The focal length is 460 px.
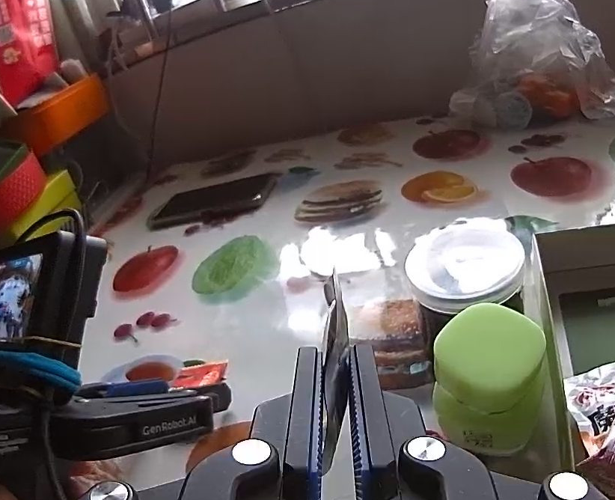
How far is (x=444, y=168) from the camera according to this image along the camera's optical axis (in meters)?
0.479

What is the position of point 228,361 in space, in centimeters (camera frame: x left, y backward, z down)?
(5.9, -33.3, 8.3)

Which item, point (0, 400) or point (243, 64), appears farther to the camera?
point (243, 64)

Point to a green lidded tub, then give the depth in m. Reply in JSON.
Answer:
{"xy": [491, 378], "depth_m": 0.178}

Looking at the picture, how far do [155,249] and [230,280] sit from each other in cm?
15.4

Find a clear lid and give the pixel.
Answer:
[469,273]

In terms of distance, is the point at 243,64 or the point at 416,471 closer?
the point at 416,471

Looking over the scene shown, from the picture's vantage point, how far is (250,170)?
2.115 feet

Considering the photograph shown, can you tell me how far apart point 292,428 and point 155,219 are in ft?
1.806

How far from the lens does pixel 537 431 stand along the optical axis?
20.8cm

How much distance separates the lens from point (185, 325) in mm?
386

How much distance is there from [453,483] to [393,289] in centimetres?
27.9

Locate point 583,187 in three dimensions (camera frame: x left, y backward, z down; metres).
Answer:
(-0.254, -0.367, -0.057)

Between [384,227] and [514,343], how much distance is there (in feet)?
0.786

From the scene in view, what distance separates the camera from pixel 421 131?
1.902ft

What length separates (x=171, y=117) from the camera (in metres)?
0.753

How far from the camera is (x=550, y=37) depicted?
416 millimetres

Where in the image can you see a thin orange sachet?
(336, 322)

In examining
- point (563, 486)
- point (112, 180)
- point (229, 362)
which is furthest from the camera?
point (112, 180)

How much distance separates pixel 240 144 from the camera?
75.5cm
